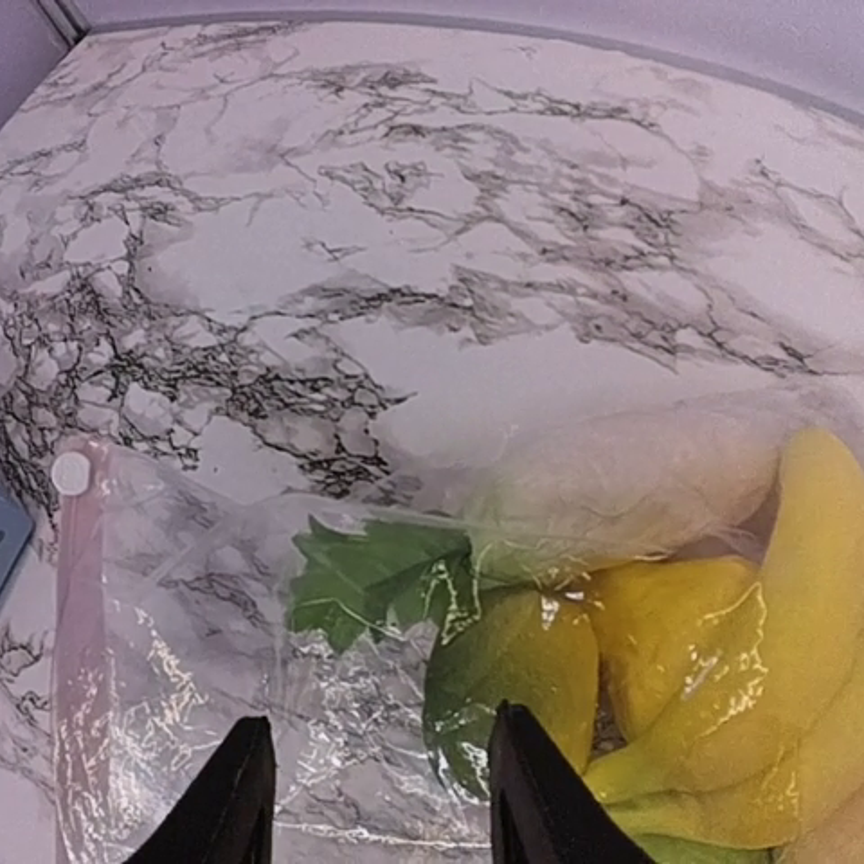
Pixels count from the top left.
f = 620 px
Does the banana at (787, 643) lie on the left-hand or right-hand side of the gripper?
Right

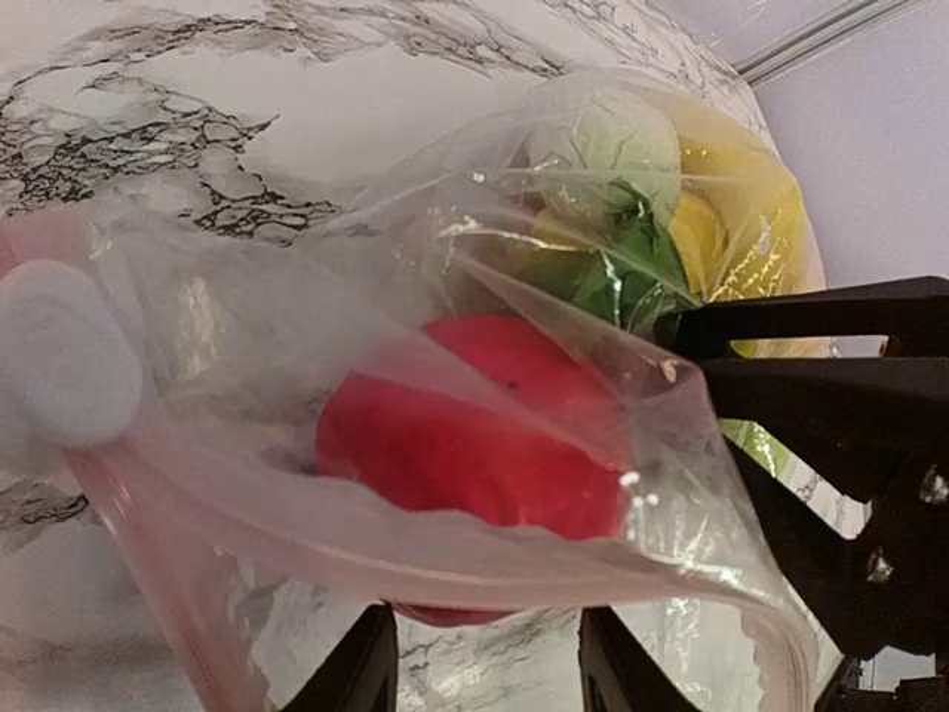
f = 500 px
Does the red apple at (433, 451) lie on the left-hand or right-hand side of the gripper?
Left

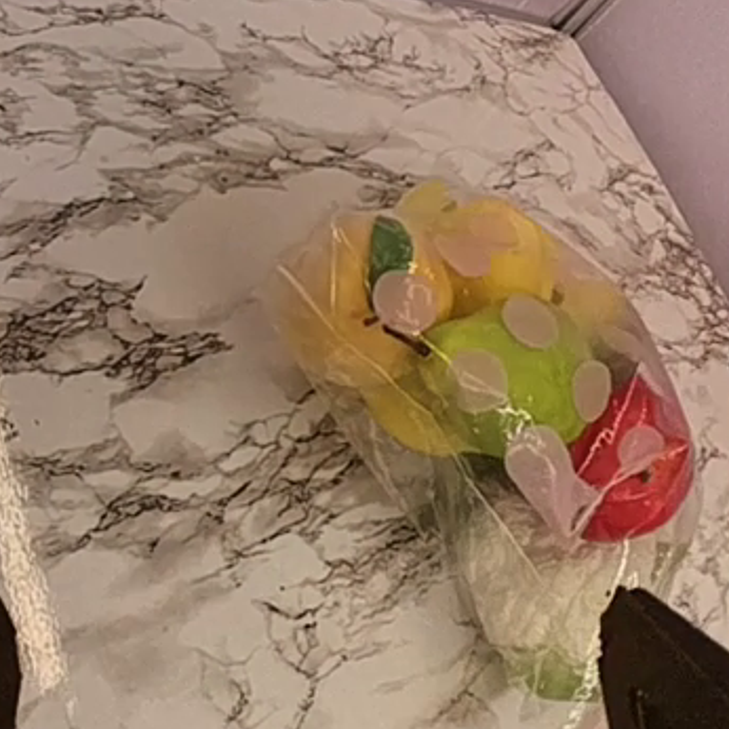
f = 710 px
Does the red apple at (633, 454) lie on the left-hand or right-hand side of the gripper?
Right

